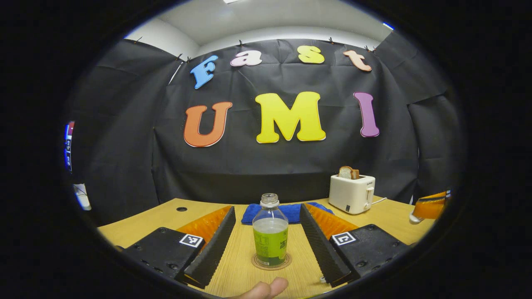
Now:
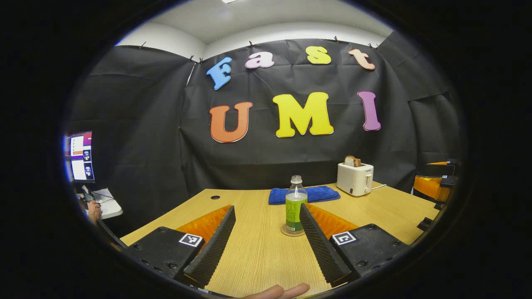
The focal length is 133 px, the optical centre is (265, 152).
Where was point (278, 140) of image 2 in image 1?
[259, 146]
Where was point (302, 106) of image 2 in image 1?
[289, 107]
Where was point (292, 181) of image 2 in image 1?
[264, 203]
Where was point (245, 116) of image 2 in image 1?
[222, 118]
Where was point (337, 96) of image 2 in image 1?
[330, 97]
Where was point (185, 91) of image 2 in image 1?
[165, 90]
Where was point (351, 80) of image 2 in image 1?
[346, 81]
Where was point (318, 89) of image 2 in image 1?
[309, 88]
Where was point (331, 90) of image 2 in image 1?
[323, 91]
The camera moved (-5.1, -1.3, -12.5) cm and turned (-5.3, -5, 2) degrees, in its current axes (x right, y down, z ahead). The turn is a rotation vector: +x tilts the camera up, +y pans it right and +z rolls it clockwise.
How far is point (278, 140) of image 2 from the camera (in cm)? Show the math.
Match in image 1: (259, 146)
Lens distortion: small
Corrected for the turn = (259, 146) rotated by (5.3, 5, -2) degrees = (270, 134)
Disparity in x = 270 - 278 = -8 px, too small to triangulate
Depth by eye ≈ 71.3 cm
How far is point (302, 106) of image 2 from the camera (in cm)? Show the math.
Match in image 1: (289, 107)
Lens distortion: too large to triangulate
Depth by eye ≈ 69.0 cm
